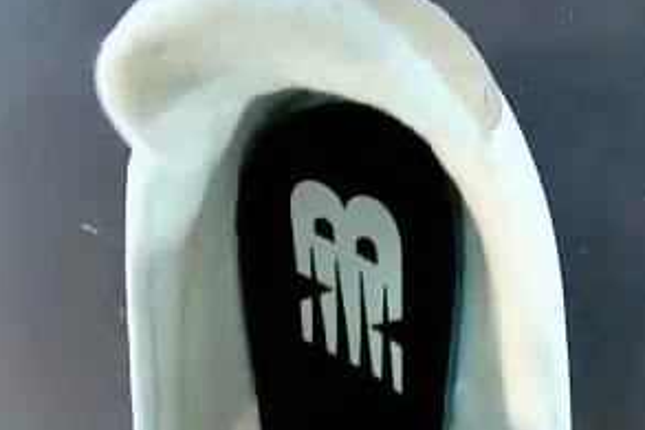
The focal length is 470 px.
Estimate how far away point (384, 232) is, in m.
0.117
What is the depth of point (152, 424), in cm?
9.3
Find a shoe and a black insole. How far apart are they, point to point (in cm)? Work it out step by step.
Shoe: pixel (346, 283), depth ≈ 12.1 cm
Black insole: pixel (346, 206), depth ≈ 11.8 cm
Gap across the image ≈ 2.0 cm
Depth gap = 12.1 - 11.8 = 0.3 cm
Distance = √(gap across the image² + depth gap²) = √(2.0² + 0.3²) = 2.0 cm
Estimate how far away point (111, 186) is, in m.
0.180
